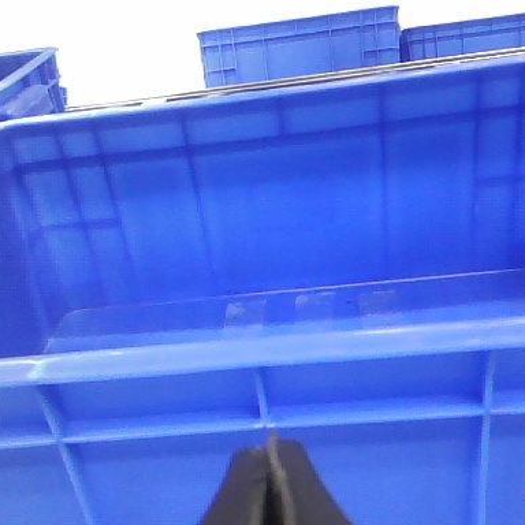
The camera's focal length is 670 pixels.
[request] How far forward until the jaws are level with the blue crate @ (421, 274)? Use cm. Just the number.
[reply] 39.3
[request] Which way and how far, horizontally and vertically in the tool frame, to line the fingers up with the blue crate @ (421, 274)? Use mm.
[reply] right 126 / down 81
